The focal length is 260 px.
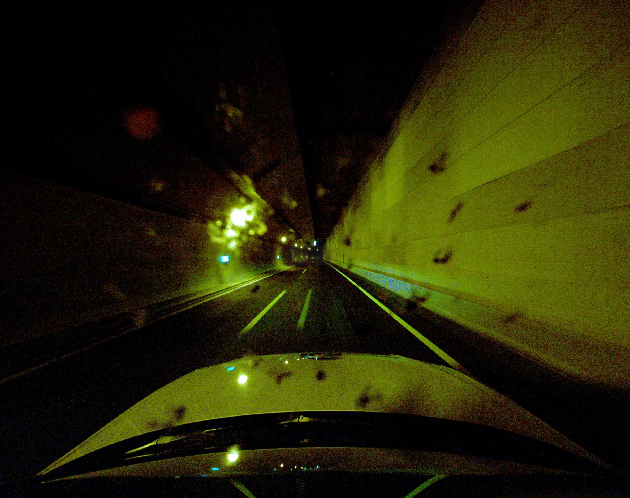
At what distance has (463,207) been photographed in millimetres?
6821

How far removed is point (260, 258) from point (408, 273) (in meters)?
16.3

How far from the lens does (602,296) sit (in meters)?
3.40

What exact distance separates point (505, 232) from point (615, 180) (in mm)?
2043

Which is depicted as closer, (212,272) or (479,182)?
(479,182)

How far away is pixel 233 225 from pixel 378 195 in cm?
940

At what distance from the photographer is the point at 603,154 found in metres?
3.43

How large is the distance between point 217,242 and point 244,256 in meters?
5.04

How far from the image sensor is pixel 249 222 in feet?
60.0

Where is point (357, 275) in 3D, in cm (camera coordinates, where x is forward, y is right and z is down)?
(1857, 310, 192)

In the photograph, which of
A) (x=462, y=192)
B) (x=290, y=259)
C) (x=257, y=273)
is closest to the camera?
(x=462, y=192)

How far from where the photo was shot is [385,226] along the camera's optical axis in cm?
1487

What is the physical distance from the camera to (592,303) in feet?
11.6

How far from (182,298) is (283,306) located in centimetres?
404

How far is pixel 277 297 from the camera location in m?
9.52

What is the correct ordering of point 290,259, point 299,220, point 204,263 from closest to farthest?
point 204,263 < point 299,220 < point 290,259

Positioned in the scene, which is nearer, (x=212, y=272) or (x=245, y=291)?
(x=245, y=291)

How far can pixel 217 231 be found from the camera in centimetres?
1378

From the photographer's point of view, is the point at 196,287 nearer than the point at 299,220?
Yes

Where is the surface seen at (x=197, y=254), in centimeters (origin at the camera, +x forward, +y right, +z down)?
(1190, -541, 29)

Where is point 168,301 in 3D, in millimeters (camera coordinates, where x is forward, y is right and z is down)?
(8566, -4873, 1724)

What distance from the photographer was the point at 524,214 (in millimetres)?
4744

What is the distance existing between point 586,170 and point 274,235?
2659cm
